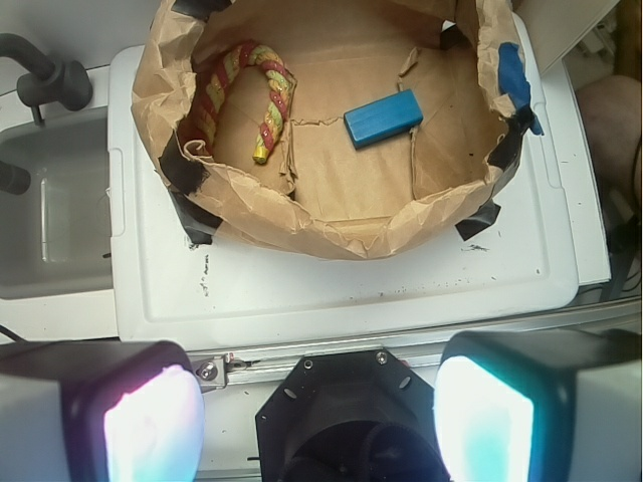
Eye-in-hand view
### At which pixel can you see a grey sink, and how far away, in cm?
<50, 222>, 36.4 cm

